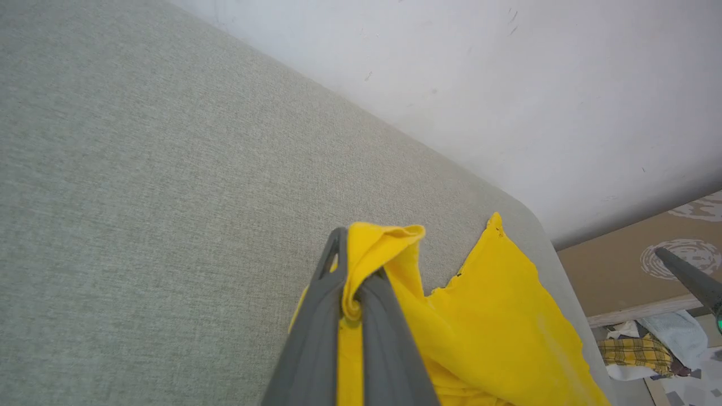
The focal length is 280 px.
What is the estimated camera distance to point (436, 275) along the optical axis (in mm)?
284

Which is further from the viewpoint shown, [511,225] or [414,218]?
[511,225]

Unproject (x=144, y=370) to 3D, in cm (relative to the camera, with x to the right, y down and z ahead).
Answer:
(-10.7, 8.7, 13.3)

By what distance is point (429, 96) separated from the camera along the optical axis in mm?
548

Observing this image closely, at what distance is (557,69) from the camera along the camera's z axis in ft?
1.66

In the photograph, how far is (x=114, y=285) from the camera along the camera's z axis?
0.457 feet

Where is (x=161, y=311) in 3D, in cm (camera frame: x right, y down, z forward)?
(-10.6, 6.2, 14.6)

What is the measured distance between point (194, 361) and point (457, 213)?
1.072 ft

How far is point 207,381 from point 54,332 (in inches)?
2.90

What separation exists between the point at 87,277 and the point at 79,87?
134 mm

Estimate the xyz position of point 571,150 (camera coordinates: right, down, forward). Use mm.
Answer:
(522, -111, 679)

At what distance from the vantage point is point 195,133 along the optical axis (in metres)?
0.21

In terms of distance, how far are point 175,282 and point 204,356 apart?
1.73 inches

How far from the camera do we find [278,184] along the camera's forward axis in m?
0.23

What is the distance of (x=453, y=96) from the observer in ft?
1.80

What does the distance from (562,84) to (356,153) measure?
1.577ft

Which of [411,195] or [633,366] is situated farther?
[633,366]

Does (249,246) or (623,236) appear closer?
(249,246)

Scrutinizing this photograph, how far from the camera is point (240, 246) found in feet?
0.61

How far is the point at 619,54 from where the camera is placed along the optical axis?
48.2 cm

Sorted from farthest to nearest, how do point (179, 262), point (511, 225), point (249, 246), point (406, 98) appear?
point (406, 98) → point (511, 225) → point (249, 246) → point (179, 262)

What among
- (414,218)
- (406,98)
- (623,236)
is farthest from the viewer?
(623,236)

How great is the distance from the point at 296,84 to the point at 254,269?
242 millimetres
